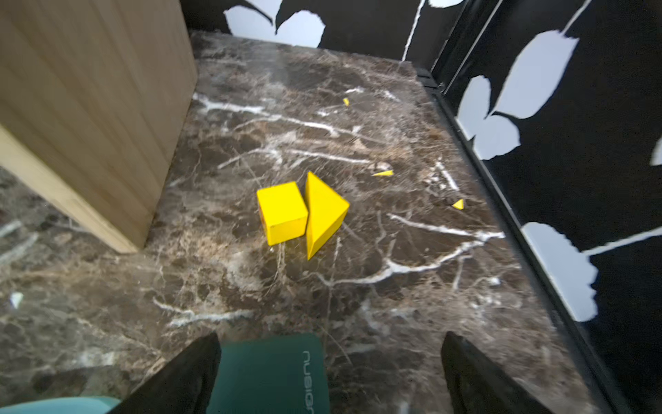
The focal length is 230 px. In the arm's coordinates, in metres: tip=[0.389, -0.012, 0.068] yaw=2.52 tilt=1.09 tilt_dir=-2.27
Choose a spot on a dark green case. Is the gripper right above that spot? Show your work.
Dark green case: pixel (272, 373)
Spot straight below the gripper: (318, 354)
Offset right in the image ≈ -0.024 m
Offset up in the image ≈ -0.008 m
Image right, in the arm's axes = (cos(yaw), sin(yaw)) = (cos(2.52), sin(2.52)) = (-0.813, 0.582)
Image up, in the arm's axes = (-sin(yaw), cos(yaw)) = (-0.582, -0.813)
Move = offset right × image right + offset up × image up = -0.024 × (-0.813, 0.582) + (-0.008) × (-0.582, -0.813) = (0.024, -0.007) m
Goal = tip + move = (0.389, -0.012) + (0.024, -0.007) = (0.413, -0.019) m
Length of the move = √(0.024² + (-0.007)²) = 0.025 m
Lined up (within 0.02 m)? 0.025 ≥ 0.02, so no
